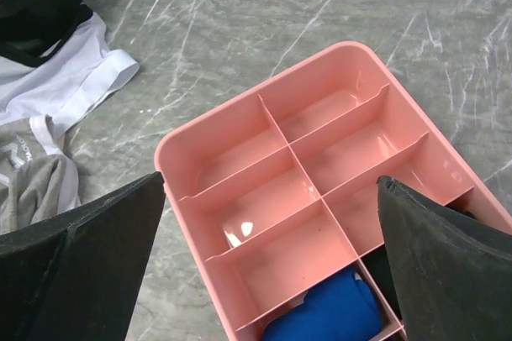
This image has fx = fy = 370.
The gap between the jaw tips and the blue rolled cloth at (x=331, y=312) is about 7.7 inches.
